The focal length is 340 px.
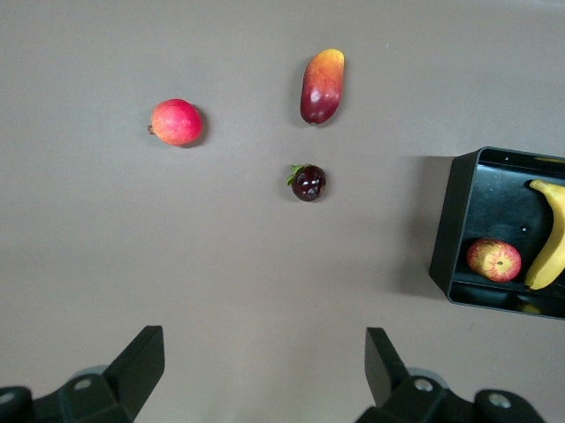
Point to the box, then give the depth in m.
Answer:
[500,199], 0.598 m

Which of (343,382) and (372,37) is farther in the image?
(343,382)

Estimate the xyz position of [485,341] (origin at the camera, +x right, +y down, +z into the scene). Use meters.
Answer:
(0.383, 0.245, 0.632)

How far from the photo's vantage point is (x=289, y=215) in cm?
61.7

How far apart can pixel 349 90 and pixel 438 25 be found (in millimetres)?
180

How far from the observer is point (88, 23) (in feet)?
1.943

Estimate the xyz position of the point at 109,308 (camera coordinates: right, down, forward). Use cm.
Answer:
(-33.3, 18.7, 65.5)

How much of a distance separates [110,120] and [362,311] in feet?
1.886

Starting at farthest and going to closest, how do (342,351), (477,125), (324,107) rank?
1. (342,351)
2. (477,125)
3. (324,107)

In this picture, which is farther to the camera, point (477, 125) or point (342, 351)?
point (342, 351)

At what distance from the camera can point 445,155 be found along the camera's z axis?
0.596m

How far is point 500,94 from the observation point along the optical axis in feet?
1.900

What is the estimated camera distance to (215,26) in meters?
0.584

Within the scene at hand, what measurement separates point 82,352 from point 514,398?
769 millimetres

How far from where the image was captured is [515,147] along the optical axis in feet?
1.932

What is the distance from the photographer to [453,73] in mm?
578

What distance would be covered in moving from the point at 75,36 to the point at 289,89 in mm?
382

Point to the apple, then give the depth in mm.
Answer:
(493,260), 546 mm

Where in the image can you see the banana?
(558, 243)

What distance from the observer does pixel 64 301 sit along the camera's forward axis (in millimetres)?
656
